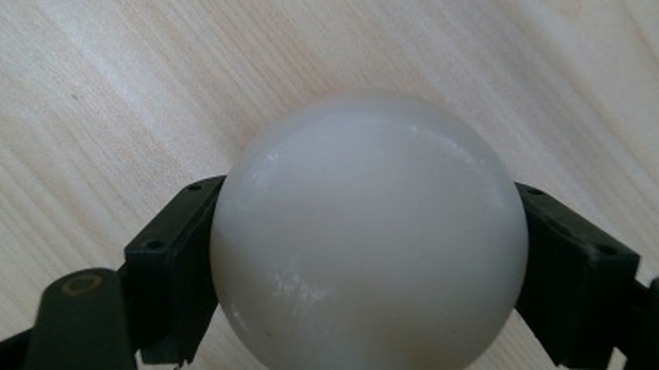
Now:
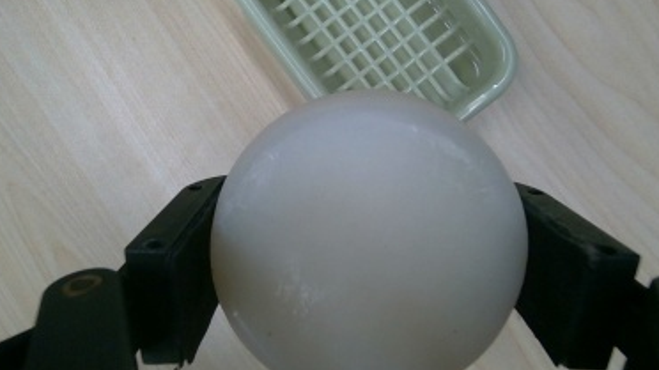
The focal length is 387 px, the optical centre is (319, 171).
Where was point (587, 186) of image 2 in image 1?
out of view
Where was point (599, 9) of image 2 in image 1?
out of view
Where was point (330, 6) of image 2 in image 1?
out of view
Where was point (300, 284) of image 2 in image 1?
moved
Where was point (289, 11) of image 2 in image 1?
out of view
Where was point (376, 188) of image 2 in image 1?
moved
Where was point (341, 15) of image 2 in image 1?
out of view
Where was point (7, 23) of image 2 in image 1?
out of view
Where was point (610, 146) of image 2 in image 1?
out of view
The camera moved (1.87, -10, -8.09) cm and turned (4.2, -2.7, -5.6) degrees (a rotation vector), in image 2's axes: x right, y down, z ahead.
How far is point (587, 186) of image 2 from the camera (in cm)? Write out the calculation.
Match in image 1: out of view, so can't triangulate
Depth by eye ≈ 19.8 cm
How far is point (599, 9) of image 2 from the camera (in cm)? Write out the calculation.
Match in image 1: out of view, so can't triangulate
Depth by eye ≈ 19.2 cm
